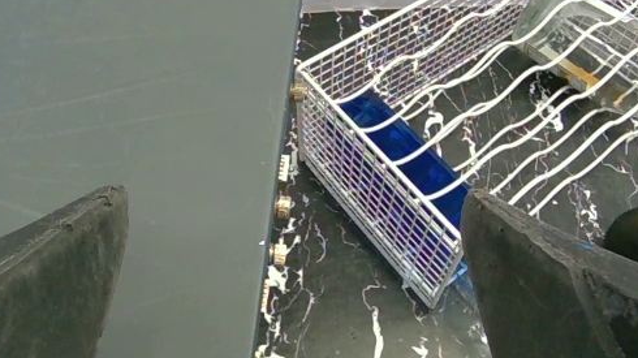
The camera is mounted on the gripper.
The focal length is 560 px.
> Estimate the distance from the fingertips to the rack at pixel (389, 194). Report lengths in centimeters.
30.5 centimetres
